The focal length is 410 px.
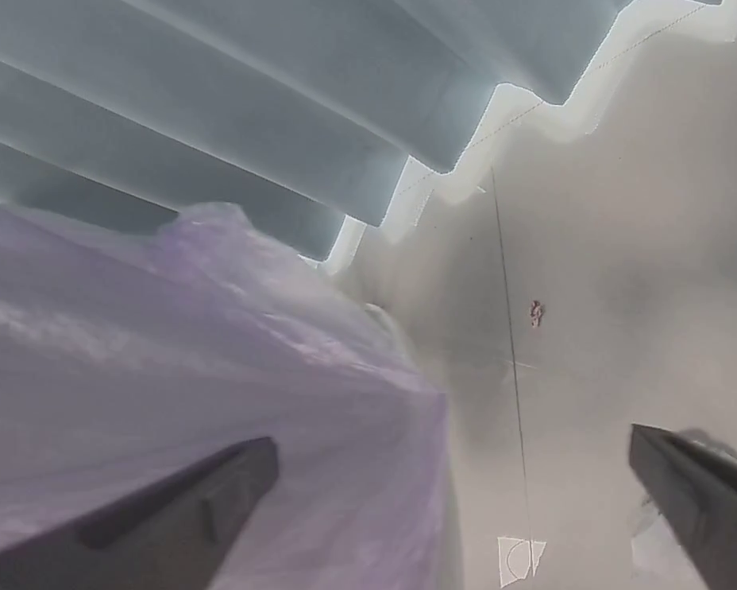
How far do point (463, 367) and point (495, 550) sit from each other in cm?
21.9

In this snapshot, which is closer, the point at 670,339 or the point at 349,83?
the point at 670,339

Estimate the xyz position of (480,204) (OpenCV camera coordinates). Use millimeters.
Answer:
(157, -128, 565)

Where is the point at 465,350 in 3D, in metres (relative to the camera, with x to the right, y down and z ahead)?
(0.122, 0.072, 0.520)

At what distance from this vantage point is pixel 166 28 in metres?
0.454

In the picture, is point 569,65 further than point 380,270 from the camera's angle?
No

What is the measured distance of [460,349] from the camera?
20.80 inches

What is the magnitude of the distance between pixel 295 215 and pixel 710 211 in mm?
700

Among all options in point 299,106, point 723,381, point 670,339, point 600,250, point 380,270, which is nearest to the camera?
point 723,381

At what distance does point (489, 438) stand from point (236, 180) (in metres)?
0.600

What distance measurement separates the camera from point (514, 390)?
1.453 ft

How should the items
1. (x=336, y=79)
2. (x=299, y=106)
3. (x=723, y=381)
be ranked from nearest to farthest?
(x=723, y=381)
(x=336, y=79)
(x=299, y=106)

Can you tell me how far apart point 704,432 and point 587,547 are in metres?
0.155

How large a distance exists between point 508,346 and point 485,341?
37 mm

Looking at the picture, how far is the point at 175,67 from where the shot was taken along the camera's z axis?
0.485 meters

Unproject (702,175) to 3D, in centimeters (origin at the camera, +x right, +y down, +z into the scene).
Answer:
(32.0, -11.0, 30.6)

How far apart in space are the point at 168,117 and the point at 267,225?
0.319 m

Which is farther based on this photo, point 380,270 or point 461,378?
point 380,270

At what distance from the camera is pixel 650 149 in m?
0.360

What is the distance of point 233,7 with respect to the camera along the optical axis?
1.220 feet

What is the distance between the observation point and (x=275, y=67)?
422mm

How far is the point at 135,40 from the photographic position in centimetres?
44.8

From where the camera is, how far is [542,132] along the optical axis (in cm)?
49.6
